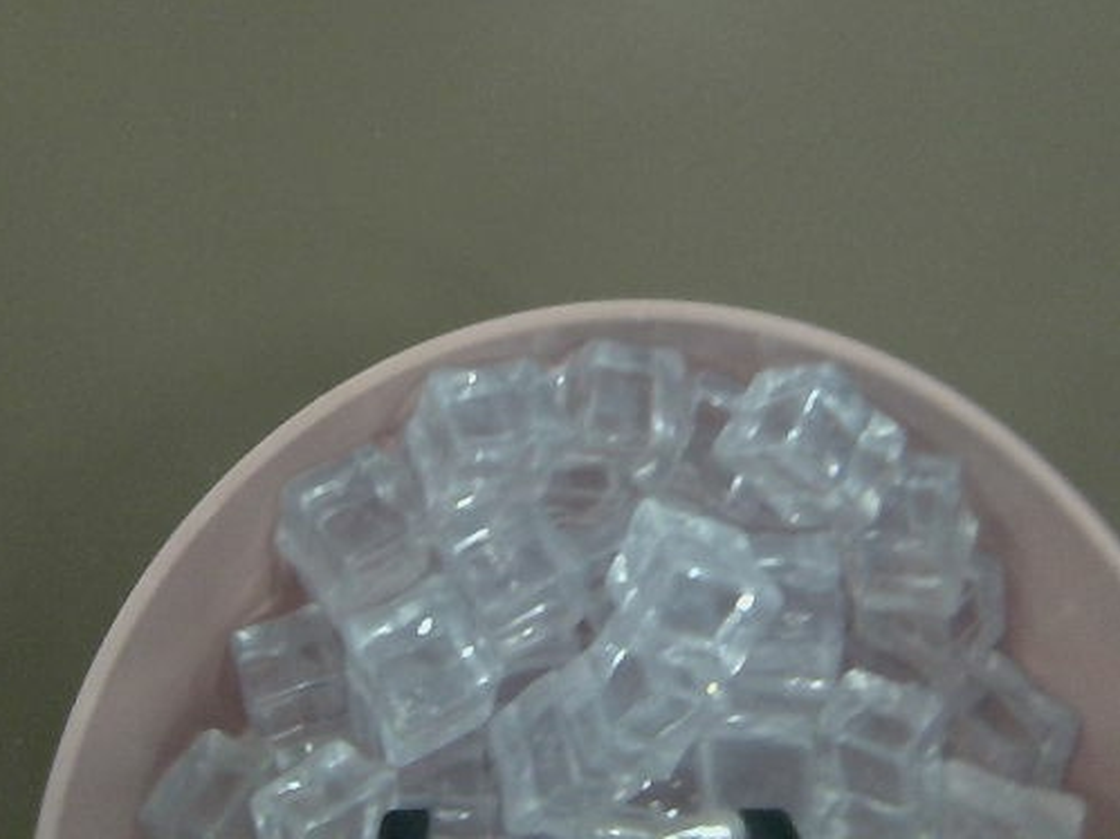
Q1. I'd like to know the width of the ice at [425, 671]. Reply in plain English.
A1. It's about 2.5cm across.

